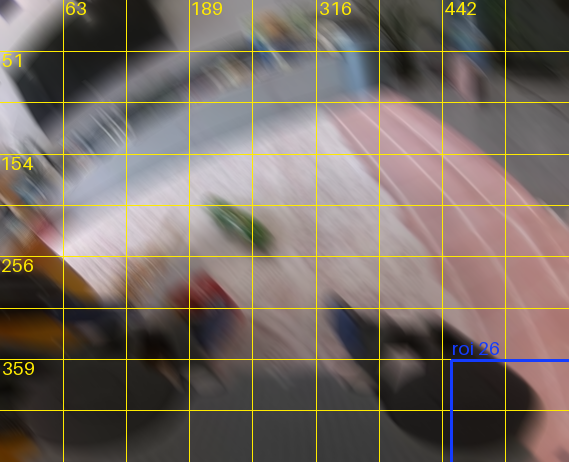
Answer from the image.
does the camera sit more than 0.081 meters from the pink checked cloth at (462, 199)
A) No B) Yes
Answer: B
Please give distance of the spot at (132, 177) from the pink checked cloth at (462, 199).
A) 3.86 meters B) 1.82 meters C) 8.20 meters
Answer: B
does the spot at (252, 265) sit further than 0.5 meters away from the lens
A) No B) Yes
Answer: A
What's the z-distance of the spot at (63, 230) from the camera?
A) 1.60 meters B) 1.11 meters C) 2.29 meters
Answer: A
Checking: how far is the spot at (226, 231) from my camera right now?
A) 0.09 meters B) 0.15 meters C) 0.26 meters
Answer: C
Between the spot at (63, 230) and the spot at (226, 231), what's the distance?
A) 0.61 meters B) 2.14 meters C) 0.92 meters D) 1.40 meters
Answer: B
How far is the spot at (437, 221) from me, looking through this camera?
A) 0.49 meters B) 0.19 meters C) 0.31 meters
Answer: B
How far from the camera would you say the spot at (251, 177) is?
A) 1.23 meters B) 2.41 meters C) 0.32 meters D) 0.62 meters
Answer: C
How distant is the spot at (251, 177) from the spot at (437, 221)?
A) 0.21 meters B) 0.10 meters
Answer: A
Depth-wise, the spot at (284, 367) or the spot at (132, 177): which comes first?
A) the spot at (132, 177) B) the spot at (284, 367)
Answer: B
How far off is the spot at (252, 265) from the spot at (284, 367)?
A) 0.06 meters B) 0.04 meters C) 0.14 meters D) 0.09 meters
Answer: D
